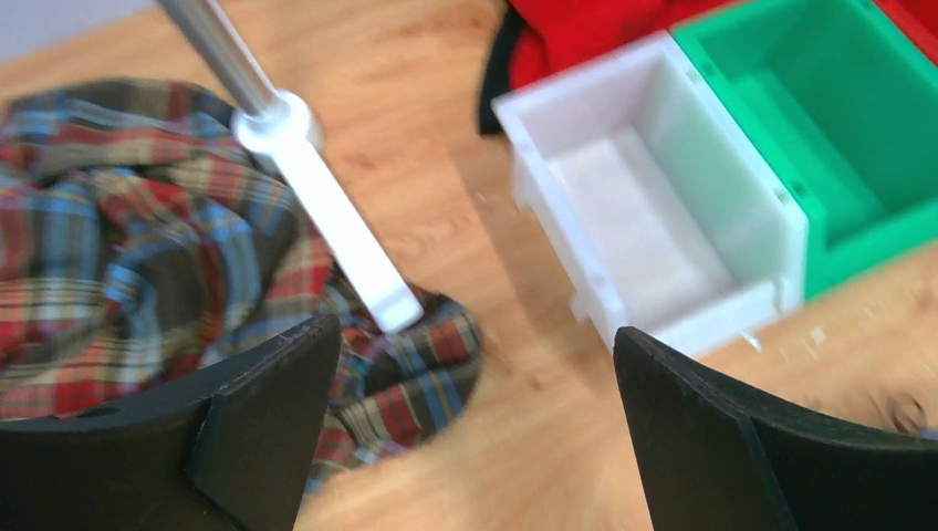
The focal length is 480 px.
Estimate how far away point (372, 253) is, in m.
0.319
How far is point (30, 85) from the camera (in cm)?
41.5
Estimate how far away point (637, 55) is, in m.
0.292
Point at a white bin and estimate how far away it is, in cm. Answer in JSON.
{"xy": [673, 218], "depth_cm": 33.8}
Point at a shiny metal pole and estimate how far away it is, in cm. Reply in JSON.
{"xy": [236, 74], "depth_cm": 29.6}
